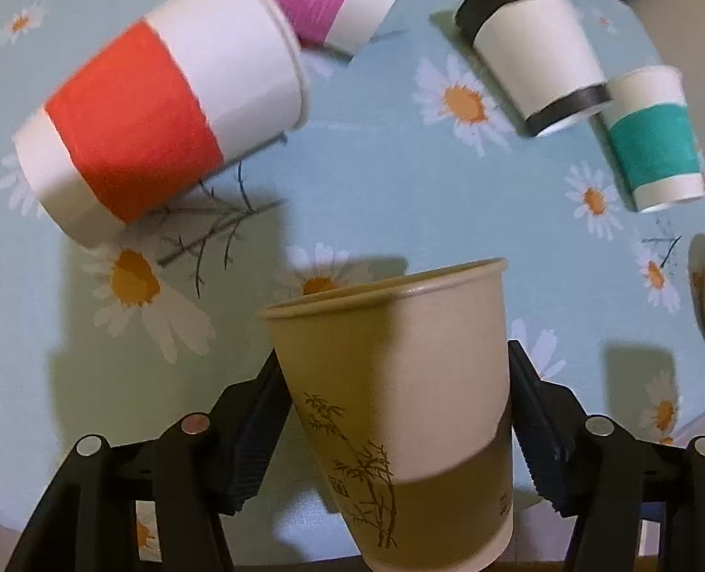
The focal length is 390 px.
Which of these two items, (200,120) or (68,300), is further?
(68,300)

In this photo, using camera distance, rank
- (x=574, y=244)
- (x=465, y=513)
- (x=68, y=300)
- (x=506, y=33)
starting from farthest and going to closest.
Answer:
1. (x=574, y=244)
2. (x=506, y=33)
3. (x=68, y=300)
4. (x=465, y=513)

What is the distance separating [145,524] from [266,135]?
0.511 ft

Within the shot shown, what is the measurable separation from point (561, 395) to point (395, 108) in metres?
0.157

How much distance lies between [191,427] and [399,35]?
0.223 meters

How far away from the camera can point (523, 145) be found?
203 millimetres

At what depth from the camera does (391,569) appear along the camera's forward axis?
92mm

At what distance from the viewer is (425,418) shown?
0.257 ft

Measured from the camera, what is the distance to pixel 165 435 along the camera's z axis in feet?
0.251

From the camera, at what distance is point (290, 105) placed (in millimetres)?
119

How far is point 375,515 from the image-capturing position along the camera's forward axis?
87 mm

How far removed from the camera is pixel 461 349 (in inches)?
3.06

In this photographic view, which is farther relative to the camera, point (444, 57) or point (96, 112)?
point (444, 57)

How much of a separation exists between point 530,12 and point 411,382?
0.651ft

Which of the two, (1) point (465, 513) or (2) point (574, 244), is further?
(2) point (574, 244)

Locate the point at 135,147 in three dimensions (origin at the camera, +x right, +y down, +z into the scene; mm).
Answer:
(-65, -38, 97)

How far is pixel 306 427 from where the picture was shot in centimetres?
9.5

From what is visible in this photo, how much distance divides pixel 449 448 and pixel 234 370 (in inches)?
3.52

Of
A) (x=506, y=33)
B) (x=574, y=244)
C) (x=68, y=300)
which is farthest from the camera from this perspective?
(x=574, y=244)

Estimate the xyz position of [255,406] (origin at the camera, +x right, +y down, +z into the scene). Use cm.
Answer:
(-2.3, 2.9, 8.7)

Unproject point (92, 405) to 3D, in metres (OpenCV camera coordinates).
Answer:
(-0.102, 0.048, 0.122)

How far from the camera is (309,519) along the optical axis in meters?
0.135

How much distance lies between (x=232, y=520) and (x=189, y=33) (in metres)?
0.167
